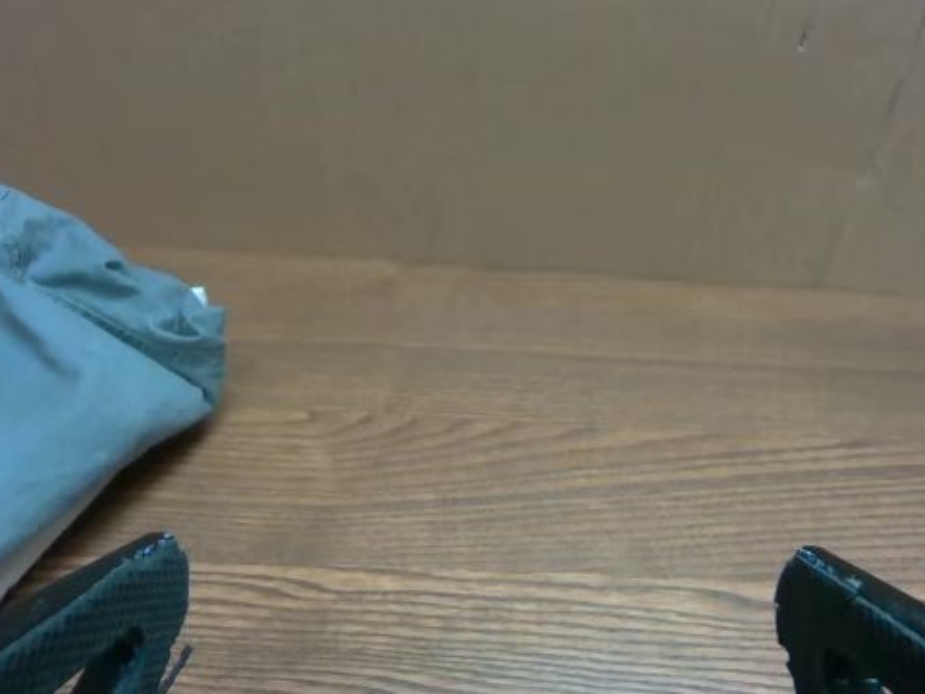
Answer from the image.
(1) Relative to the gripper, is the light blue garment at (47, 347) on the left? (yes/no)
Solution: yes
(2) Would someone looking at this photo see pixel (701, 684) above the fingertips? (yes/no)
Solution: no
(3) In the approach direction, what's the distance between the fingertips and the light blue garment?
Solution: ~18.7 cm
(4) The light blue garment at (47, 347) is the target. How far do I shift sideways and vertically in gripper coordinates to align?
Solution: left: 20.4 cm, down: 5.4 cm
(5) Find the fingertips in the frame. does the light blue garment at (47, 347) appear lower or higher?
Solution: higher
